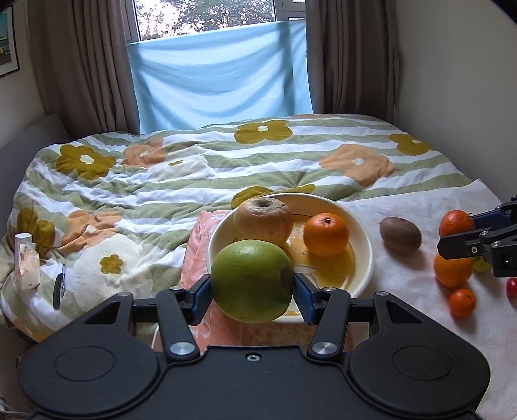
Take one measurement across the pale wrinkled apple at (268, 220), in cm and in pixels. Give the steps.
Real size ≈ 7.1 cm
Edges: (233, 214), (292, 224)
Size in the image = √((292 - 233)² + (224 - 214)²) = 60 px
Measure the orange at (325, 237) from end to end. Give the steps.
Real size ≈ 5.3 cm
Edges: (325, 213), (325, 257)
Size in the image = 257 - 213 = 44 px
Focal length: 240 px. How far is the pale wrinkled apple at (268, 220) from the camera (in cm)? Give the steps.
Distance = focal length · real size / size in the image = 240 · 7.1 / 60 = 28.4 cm
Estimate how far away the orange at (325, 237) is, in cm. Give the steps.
Distance = focal length · real size / size in the image = 240 · 5.3 / 44 = 28.9 cm
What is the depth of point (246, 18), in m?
1.06
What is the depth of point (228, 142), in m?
1.00
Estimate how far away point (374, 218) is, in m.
0.34
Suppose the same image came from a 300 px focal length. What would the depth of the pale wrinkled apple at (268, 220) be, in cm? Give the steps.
Distance = focal length · real size / size in the image = 300 · 7.1 / 60 = 35.5 cm
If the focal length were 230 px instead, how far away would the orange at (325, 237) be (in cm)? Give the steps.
Distance = focal length · real size / size in the image = 230 · 5.3 / 44 = 27.7 cm
